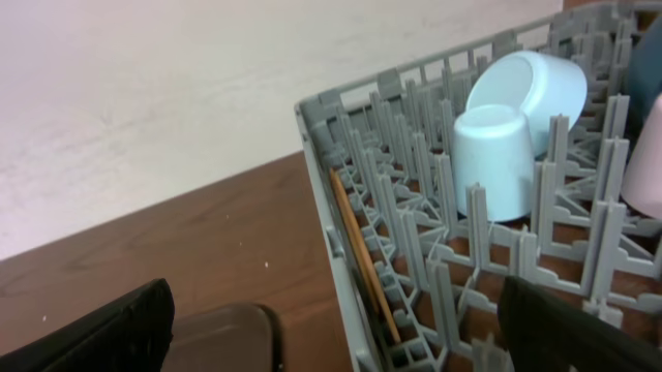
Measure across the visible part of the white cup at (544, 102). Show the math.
True span ≈ 10.6 cm
Edges: (491, 66), (575, 123)
Span in the image = √((575 - 491)² + (123 - 66)²) = 102 px
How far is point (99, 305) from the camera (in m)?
0.397
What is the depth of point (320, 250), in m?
0.369
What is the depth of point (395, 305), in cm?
27.8
